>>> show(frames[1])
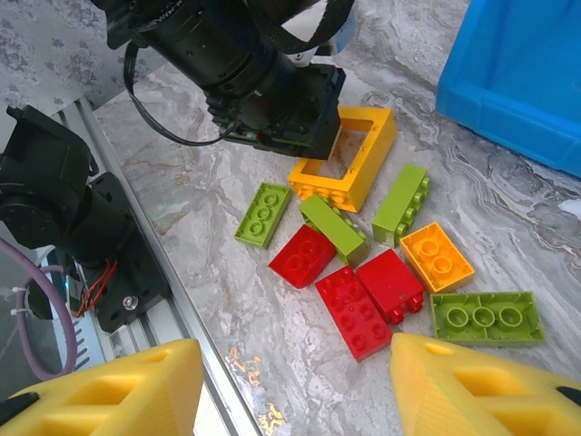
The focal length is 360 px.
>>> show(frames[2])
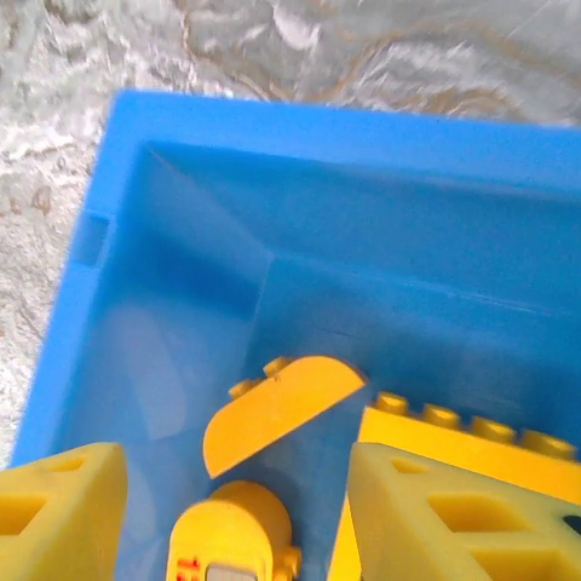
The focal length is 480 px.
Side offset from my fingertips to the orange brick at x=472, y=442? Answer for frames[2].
7.1 cm to the right, approximately.
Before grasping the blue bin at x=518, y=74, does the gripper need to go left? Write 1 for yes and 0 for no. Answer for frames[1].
0
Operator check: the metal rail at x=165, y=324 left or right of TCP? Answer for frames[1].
That's left.
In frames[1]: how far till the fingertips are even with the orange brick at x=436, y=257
15.6 cm ahead.
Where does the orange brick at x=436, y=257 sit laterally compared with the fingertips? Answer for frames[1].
Roughly 10.7 cm to the right for the orange brick at x=436, y=257.
